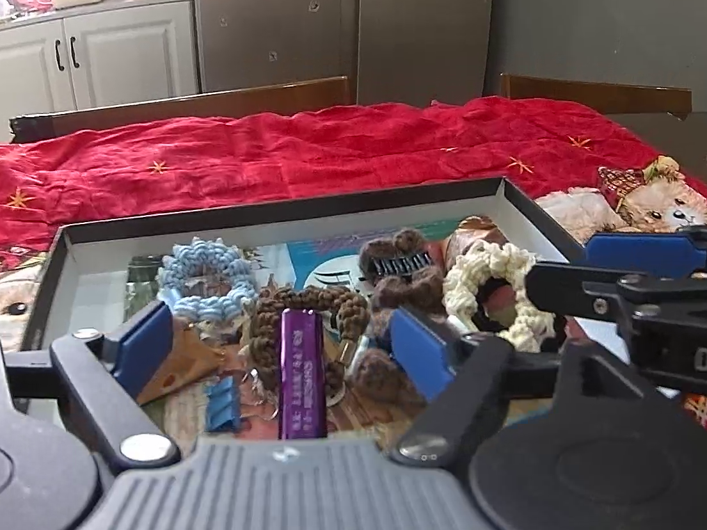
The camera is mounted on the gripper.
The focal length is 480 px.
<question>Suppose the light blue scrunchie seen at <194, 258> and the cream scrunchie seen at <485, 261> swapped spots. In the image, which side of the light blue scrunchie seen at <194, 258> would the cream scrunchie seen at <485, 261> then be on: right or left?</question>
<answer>left</answer>
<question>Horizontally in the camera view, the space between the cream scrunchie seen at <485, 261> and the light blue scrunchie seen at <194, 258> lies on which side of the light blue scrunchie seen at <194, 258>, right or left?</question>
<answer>right</answer>
